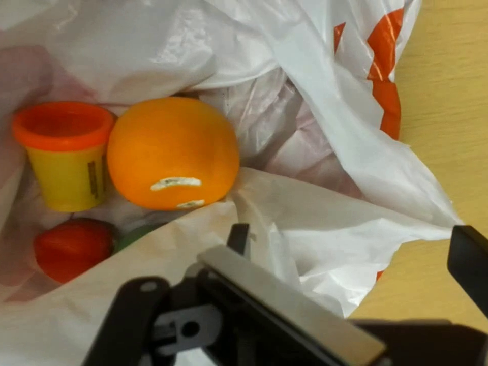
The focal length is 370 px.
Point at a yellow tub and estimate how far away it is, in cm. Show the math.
Location: (68, 176)
Edges: (51, 209), (66, 102)
Size in the image = √((66 - 51)² + (209 - 102)²) = 108 px
Actual size ≈ 6.7 cm
Distance = focal length × actual size / size in the image = 370 × 6.7 / 108 = 23.0 cm
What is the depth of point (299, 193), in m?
0.239
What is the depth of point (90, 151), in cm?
21.5
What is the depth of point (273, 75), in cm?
24.1
